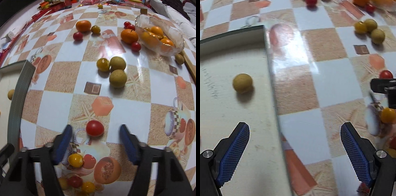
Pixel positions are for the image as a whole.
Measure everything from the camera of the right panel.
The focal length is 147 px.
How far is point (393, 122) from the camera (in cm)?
17.2
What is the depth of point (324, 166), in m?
0.155
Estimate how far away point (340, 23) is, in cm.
24.4
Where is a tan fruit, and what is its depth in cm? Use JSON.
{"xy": [242, 83], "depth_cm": 17.3}
